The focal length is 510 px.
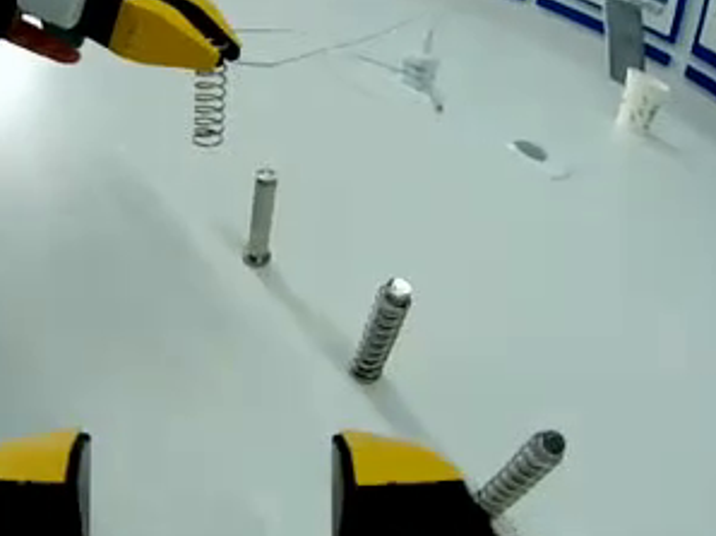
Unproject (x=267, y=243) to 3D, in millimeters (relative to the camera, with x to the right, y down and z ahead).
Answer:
(-51, -14, 286)

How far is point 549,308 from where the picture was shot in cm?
31.8

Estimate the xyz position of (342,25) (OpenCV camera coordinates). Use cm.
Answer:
(-1.0, -39.0, 75.9)

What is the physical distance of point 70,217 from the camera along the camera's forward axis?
282 millimetres

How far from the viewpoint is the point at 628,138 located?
0.633 metres

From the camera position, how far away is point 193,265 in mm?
278

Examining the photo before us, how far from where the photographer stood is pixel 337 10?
846 millimetres

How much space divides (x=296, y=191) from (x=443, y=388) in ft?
0.589

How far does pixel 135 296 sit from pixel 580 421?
252 millimetres

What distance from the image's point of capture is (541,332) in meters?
0.299

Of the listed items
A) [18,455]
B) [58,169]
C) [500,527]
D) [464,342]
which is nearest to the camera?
[18,455]

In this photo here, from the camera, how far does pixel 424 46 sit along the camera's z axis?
74.4 centimetres

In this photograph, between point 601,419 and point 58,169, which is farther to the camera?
point 58,169

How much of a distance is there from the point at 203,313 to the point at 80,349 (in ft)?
0.218

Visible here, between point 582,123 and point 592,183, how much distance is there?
0.182m

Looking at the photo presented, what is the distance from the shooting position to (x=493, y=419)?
0.800 ft

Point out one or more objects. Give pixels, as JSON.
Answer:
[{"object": "loose spring", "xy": [205, 109]}]

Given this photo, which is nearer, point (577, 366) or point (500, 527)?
point (500, 527)
